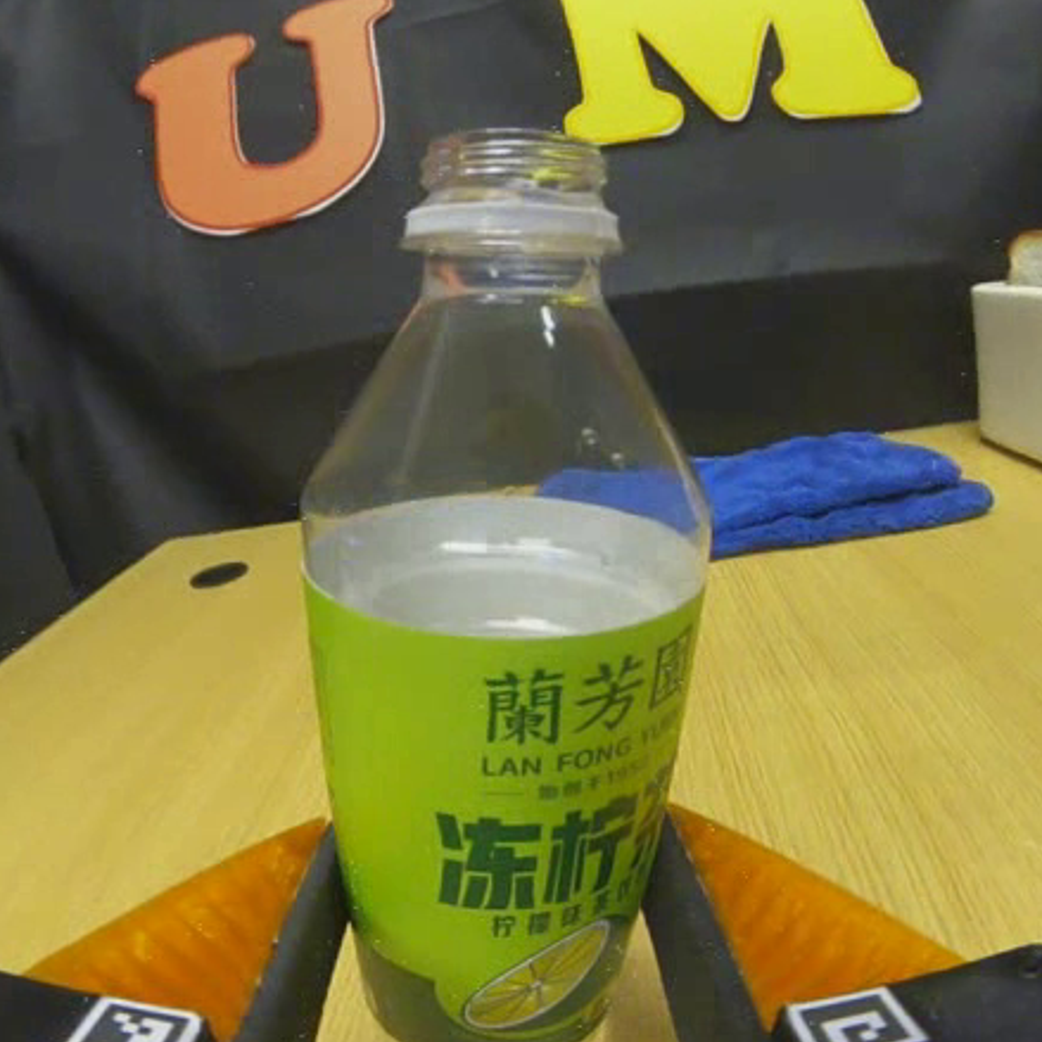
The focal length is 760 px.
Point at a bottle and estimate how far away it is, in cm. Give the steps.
Position in the image: (502, 487)
Endpoints: (307, 606), (699, 606)
Apparent span = 699 - 307 = 392 px
True span ≈ 5.3 cm
Distance = focal length × true span / apparent span = 760 × 5.3 / 392 = 10.3 cm
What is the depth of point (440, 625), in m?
0.091
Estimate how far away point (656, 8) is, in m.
0.515
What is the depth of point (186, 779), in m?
0.311
